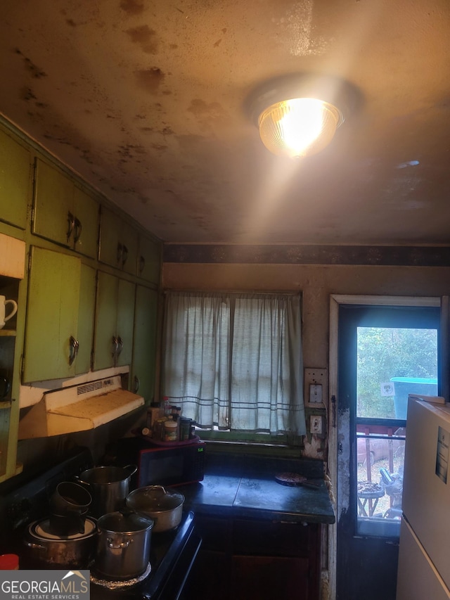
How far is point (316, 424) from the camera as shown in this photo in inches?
118

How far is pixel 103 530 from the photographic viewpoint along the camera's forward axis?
168 cm

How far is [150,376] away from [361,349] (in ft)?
5.18

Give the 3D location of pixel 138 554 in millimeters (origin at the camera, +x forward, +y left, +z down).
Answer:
(1670, 352, 1031)

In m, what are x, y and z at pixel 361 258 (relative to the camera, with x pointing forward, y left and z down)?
(3.05, -1.01, -0.31)

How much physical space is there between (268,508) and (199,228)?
1.80 metres

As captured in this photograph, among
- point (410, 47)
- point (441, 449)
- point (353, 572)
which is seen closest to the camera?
point (410, 47)

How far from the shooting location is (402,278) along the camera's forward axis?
3.00m

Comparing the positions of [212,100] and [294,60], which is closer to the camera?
[294,60]

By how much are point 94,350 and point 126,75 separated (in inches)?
54.7

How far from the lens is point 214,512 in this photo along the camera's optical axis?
94.9 inches

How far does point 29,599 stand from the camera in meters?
1.46

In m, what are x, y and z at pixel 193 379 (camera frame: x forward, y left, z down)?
(3.08, 0.24, 0.59)

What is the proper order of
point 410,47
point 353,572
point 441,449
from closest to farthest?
1. point 410,47
2. point 441,449
3. point 353,572

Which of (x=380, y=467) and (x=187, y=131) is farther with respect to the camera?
(x=380, y=467)

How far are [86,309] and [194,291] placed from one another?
46.4 inches

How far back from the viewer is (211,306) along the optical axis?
122 inches

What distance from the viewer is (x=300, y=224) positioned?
2605mm

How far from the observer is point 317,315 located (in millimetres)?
3066

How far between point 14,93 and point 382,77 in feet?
3.53

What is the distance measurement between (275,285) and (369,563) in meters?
2.08

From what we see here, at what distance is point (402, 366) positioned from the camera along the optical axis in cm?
302
